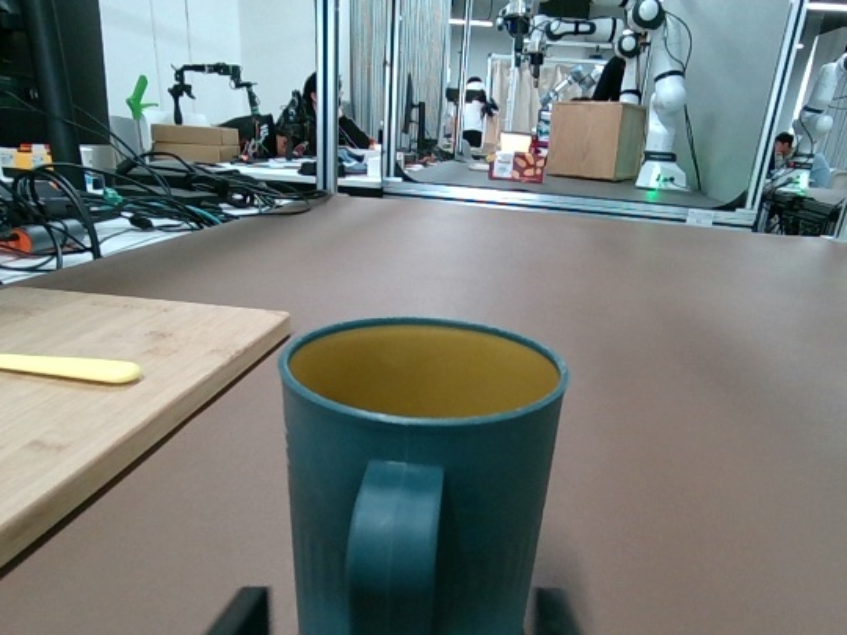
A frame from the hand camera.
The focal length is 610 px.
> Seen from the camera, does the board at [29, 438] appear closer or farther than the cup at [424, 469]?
farther
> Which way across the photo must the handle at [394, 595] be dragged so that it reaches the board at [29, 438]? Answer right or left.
left
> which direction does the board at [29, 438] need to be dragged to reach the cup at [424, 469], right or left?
right
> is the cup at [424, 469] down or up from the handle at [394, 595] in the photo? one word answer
up
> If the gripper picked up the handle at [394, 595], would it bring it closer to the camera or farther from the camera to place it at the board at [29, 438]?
farther
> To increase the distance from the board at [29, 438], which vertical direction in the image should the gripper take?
down
